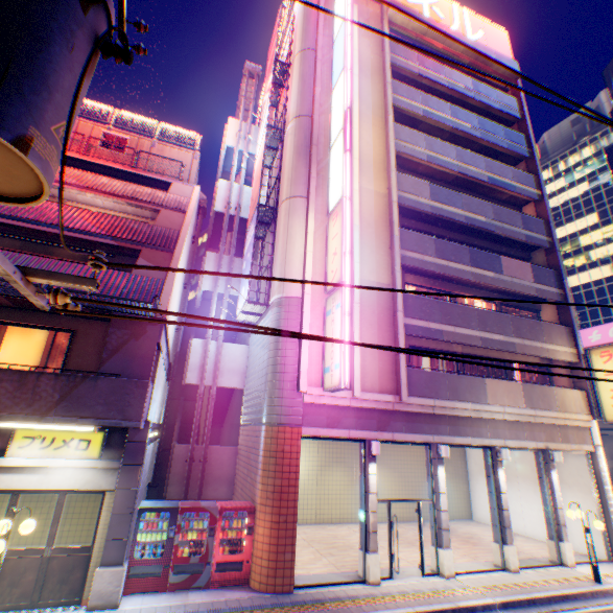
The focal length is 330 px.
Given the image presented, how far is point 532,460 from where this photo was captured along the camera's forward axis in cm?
1755

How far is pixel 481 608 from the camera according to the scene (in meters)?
9.36

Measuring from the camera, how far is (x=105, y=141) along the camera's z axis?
57.5ft

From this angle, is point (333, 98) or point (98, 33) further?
point (333, 98)

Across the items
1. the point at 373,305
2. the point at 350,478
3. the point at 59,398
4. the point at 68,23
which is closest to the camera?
the point at 68,23

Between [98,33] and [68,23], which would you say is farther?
[98,33]

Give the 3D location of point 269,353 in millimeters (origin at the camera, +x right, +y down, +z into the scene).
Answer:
(-1328, 1711, 12002)

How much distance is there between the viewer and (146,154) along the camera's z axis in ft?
59.4

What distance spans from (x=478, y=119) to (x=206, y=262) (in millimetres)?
17941

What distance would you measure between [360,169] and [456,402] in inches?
432

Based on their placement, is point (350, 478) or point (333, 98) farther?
point (350, 478)

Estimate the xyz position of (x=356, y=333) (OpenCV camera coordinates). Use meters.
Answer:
(1.85, 1.02, 12.42)

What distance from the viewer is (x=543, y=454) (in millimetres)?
14373

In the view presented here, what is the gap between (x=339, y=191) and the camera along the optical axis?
42.3ft

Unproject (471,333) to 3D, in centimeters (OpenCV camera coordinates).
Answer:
(715, 120, 1463)

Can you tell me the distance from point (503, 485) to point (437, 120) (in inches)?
712

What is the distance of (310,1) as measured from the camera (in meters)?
18.6

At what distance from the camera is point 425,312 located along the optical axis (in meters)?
14.1

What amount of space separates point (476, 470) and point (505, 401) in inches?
360

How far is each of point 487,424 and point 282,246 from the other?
10969 mm

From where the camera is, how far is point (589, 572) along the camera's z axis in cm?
1230

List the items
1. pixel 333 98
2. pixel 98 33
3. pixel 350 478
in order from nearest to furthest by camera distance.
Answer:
pixel 98 33, pixel 333 98, pixel 350 478

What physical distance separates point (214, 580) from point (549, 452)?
14005mm
